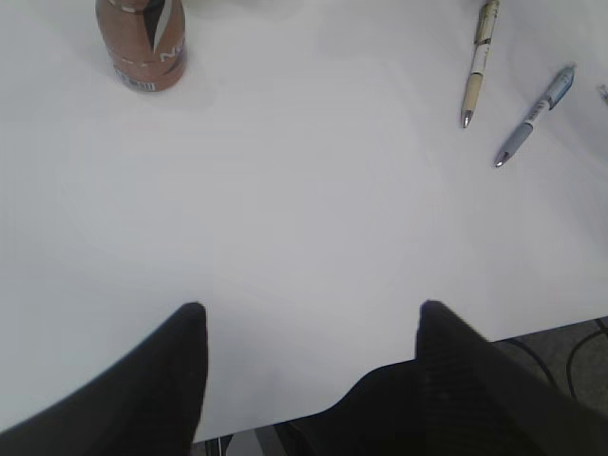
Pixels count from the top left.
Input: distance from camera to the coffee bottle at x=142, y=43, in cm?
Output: Around 30.5 centimetres.
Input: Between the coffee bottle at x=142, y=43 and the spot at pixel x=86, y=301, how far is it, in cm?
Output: Roughly 18.6 centimetres.
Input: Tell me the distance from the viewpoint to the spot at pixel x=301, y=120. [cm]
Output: 40.7 centimetres from the camera.
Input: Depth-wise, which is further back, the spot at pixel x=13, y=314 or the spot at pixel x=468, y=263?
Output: That would be the spot at pixel x=468, y=263.
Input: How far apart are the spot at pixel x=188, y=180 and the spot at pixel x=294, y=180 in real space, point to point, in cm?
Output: Roughly 8.8 centimetres.
